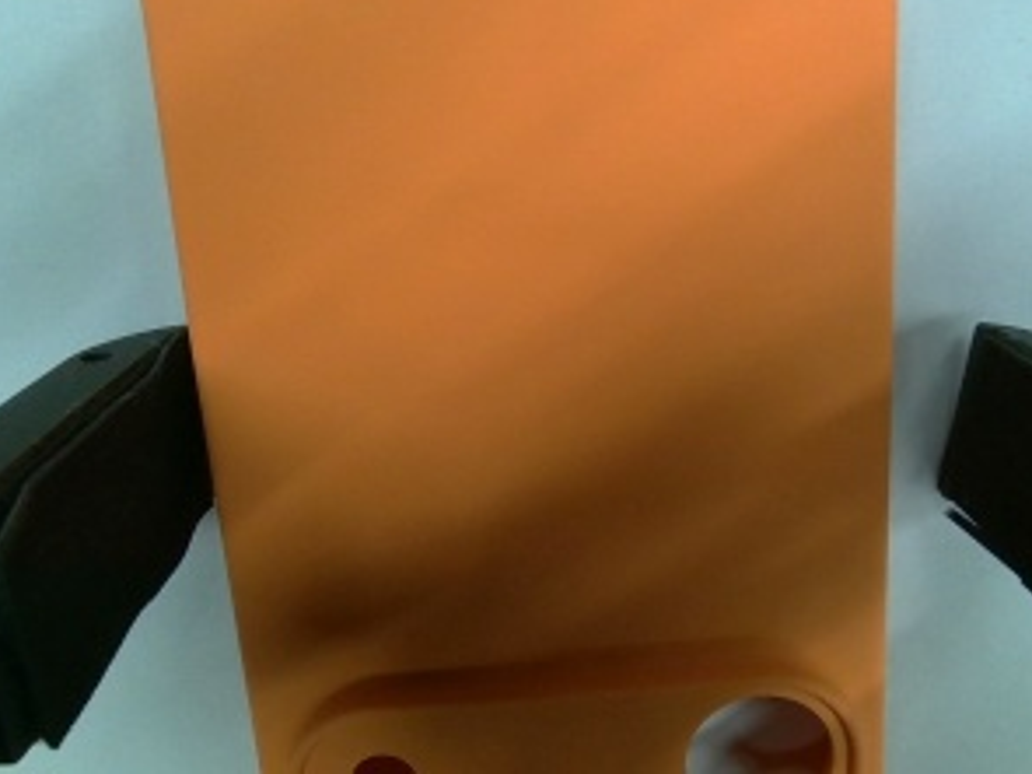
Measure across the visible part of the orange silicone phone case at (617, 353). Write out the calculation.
True span ≈ 7.0 cm
Edges: (197, 353), (886, 353)
Apparent span = 886 − 197 = 689 px
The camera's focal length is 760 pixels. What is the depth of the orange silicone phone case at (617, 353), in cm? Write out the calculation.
Depth = focal length × true span ÷ apparent span = 760 × 7.0 ÷ 689 = 7.7 cm
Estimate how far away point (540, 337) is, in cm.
7.8
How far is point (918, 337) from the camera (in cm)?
9.1
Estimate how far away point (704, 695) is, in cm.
8.5
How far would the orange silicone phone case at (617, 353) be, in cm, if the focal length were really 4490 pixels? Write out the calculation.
Depth = focal length × true span ÷ apparent span = 4490 × 7.0 ÷ 689 = 45.6 cm
